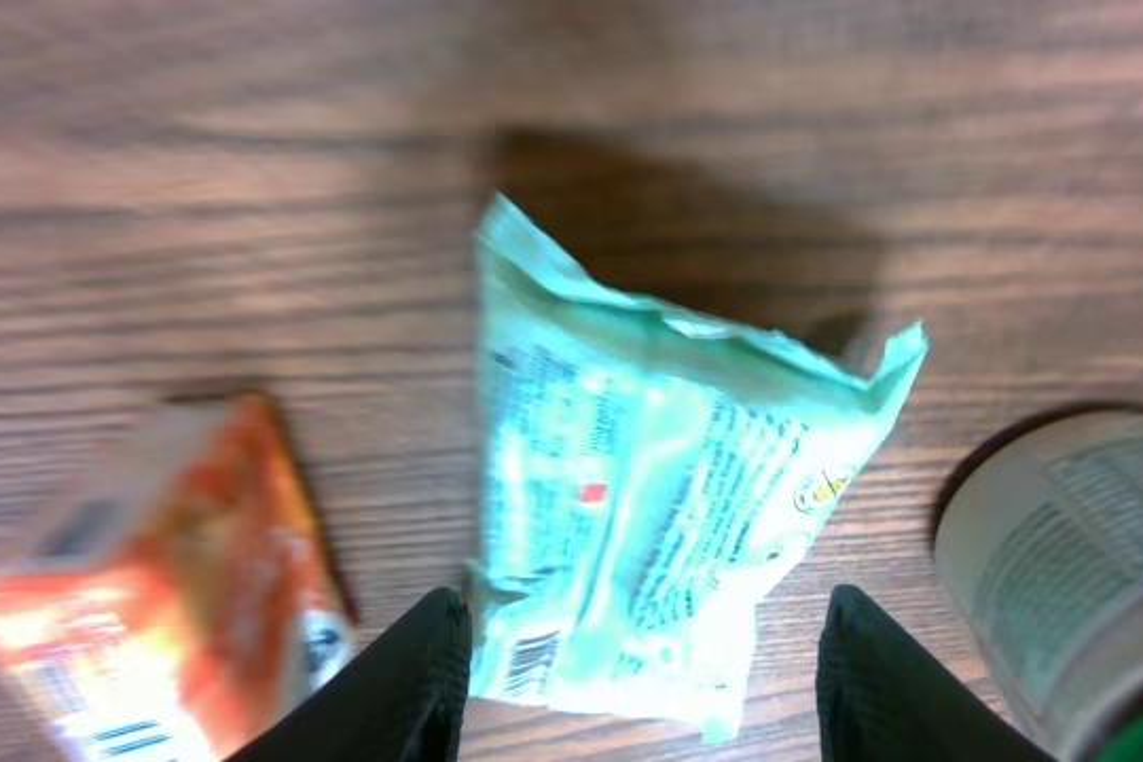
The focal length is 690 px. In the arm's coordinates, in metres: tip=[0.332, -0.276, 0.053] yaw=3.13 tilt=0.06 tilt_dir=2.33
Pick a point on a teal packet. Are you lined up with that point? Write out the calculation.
Teal packet: at (684, 437)
Where the gripper would land: (620, 490)
Error right in the picture ≈ 0.011 m
Error up in the picture ≈ 0.012 m
Picture right, in the arm's axes = (cos(yaw), sin(yaw)) = (cos(3.13), sin(3.13)) = (-1.000, 0.012)
Picture up, in the arm's axes = (-sin(yaw), cos(yaw)) = (-0.012, -1.000)
Move = error right × picture right + error up × picture up = 0.011 × (-1.000, 0.012) + 0.012 × (-0.012, -1.000) = (-0.011, -0.012) m
New position = tip + move = (0.332, -0.276) + (-0.011, -0.012) = (0.321, -0.288) m
Distance to move = √((-0.011)² + (-0.012)²) = 0.016 m
Lined up (within 0.02 m)? 0.016 < 0.02, so yes
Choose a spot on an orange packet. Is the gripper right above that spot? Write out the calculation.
Orange packet: at (153, 612)
Where the gripper would land: (620, 490)
Error right in the picture ≈ -0.073 m
Error up in the picture ≈ -0.007 m
Picture right, in the arm's axes = (cos(yaw), sin(yaw)) = (cos(3.13), sin(3.13)) = (-1.000, 0.012)
Picture up, in the arm's axes = (-sin(yaw), cos(yaw)) = (-0.012, -1.000)
Move = error right × picture right + error up × picture up = -0.073 × (-1.000, 0.012) + (-0.007) × (-0.012, -1.000) = (0.073, 0.006) m
New position = tip + move = (0.332, -0.276) + (0.073, 0.006) = (0.405, -0.270) m
Distance to move = √(0.073² + 0.006²) = 0.073 m
Lined up (within 0.02 m)? 0.073 ≥ 0.02, so no
